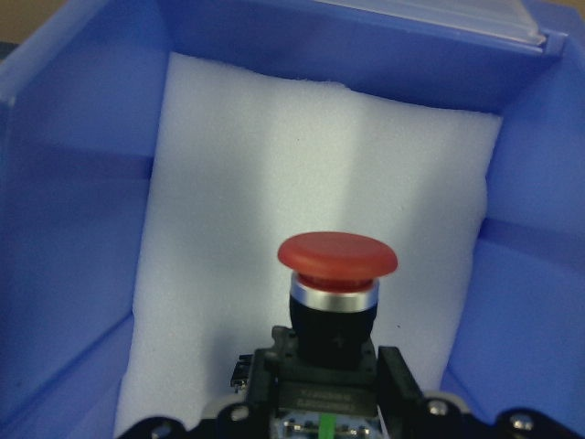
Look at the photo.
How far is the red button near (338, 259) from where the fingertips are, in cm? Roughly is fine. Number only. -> 5
